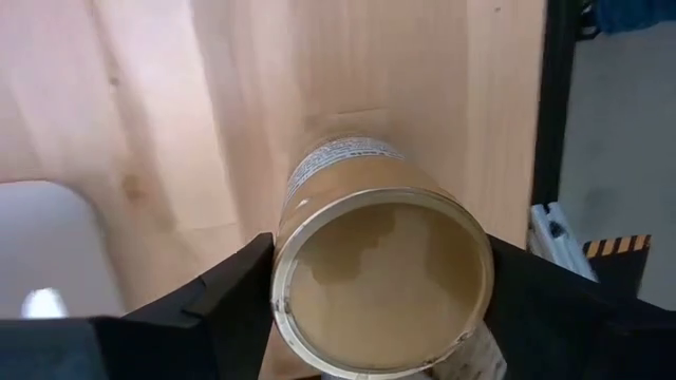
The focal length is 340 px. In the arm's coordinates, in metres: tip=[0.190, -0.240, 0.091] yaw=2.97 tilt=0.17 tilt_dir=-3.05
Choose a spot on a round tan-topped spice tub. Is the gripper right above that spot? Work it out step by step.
Round tan-topped spice tub: pixel (383, 274)
Going straight down, the gripper lands at: (372, 253)
Gap right in the image ~ -0.003 m
Gap up in the image ~ 0.007 m, after correcting for the viewing angle (in raw pixels, the point is below the landing spot)
Image right, in the arm's axes = (cos(yaw), sin(yaw)) = (cos(2.97), sin(2.97)) = (-0.985, 0.171)
Image up, in the arm's axes = (-sin(yaw), cos(yaw)) = (-0.171, -0.985)
Move = gap right * image right + gap up * image up = -0.003 * (-0.985, 0.171) + 0.007 * (-0.171, -0.985) = (0.002, -0.007) m
Goal = tip + move = (0.190, -0.240) + (0.002, -0.007) = (0.192, -0.247) m
Length of the move = sqrt(0.002**2 + (-0.007)**2) = 0.007 m
Lined up (within 0.02 m)? 0.007 < 0.02, so yes
